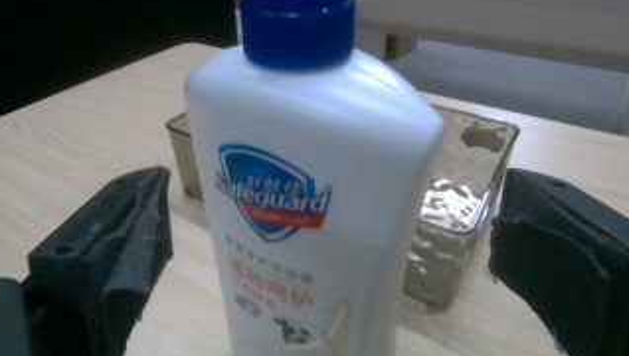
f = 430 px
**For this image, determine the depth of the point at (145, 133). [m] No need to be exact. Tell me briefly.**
The depth of the point at (145, 133) is 0.51 meters.

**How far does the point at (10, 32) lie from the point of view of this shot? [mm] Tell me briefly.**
The distance from the camera to the point at (10, 32) is 1162 millimeters.

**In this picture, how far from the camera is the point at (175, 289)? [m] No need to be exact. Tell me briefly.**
From the viewpoint of this photo, the point at (175, 289) is 0.32 meters away.

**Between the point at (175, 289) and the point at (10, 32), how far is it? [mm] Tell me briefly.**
Measured point to point, the point at (10, 32) and the point at (175, 289) are 1242 millimeters apart.

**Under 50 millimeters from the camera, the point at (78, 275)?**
no

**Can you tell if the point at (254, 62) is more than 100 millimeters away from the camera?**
yes

